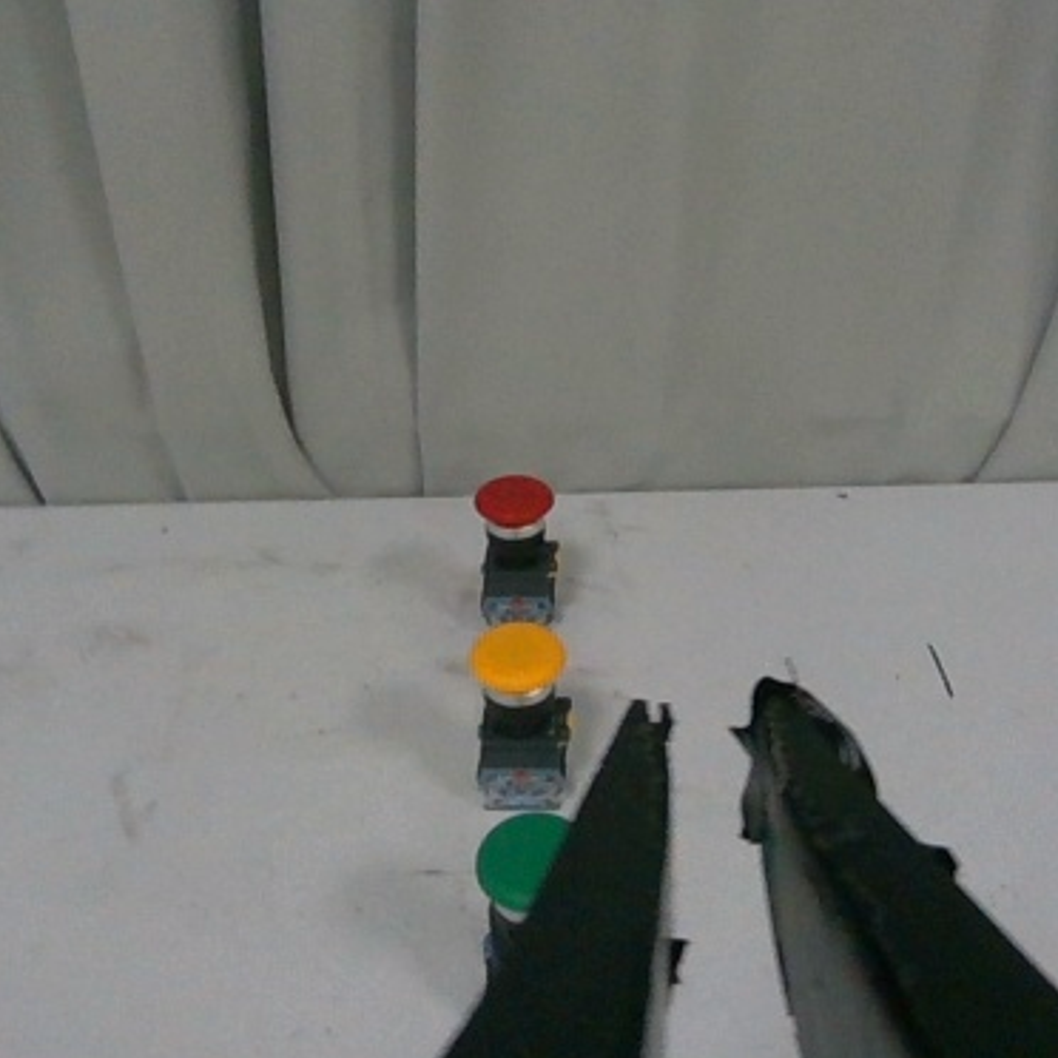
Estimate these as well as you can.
the yellow cap seen at (516,658) grip opening: 3.7 centimeters
dist the yellow cap seen at (516,658) to the red-capped button seen at (516,501): 11.5 centimeters
the yellow cap seen at (516,658) camera range: 44.5 centimeters
